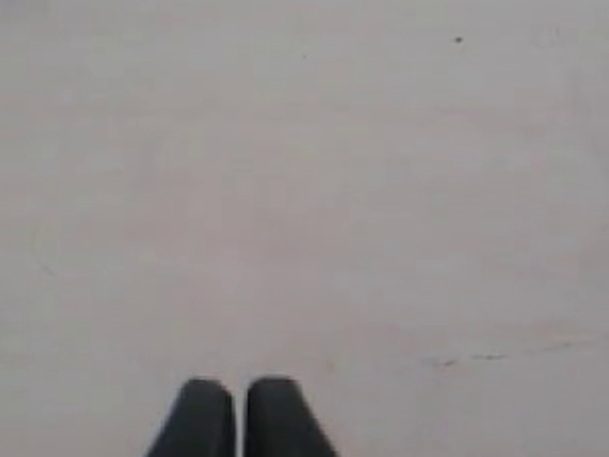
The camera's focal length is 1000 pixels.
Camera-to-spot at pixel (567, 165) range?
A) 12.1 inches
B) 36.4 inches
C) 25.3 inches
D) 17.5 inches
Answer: D)
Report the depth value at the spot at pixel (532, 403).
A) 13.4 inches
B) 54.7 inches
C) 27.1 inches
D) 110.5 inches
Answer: A)
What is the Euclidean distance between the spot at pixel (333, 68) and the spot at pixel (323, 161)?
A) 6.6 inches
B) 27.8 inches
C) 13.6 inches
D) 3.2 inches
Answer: D)
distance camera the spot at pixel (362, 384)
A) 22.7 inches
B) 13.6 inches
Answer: B)
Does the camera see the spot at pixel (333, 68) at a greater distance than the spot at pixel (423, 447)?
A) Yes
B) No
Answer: A)
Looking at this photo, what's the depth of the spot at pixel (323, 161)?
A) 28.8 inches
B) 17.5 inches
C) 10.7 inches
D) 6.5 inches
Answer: B)
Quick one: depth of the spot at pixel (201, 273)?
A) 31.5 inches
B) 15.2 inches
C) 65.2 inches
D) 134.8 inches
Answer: B)
